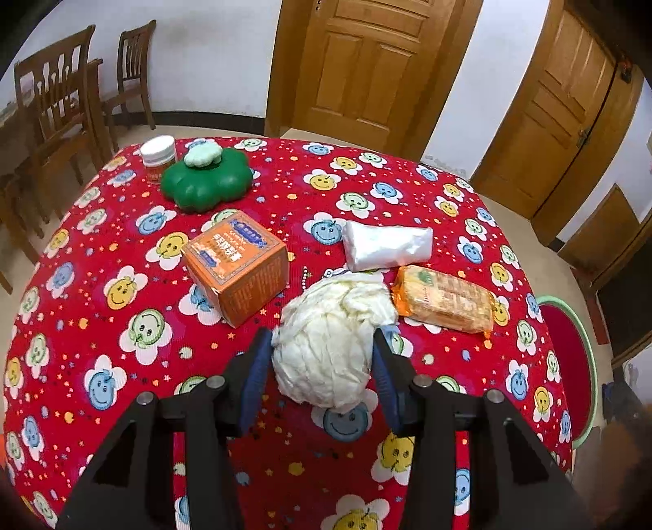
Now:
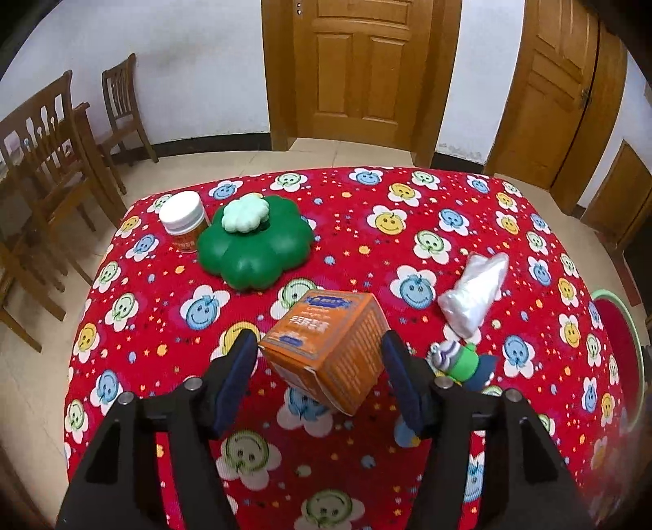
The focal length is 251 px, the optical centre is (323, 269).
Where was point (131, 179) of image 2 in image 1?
[126, 141]
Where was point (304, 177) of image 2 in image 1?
[264, 143]
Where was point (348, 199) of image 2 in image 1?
[294, 161]
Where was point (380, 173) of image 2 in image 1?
[331, 148]
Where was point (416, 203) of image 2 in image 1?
[354, 173]
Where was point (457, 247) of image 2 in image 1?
[381, 210]
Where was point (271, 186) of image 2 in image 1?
[235, 146]
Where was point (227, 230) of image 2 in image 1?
[187, 164]
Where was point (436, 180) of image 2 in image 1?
[383, 161]
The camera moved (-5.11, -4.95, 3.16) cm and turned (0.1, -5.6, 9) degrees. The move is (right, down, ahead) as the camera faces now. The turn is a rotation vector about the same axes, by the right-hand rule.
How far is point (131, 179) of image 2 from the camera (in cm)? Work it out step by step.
Same point in image 1: (126, 141)
Lens distortion: too large to triangulate
Depth by eye ≈ 136.1 cm
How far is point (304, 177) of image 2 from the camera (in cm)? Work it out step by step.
Same point in image 1: (264, 143)
Lens distortion: too large to triangulate
Depth by eye ≈ 26.4 cm
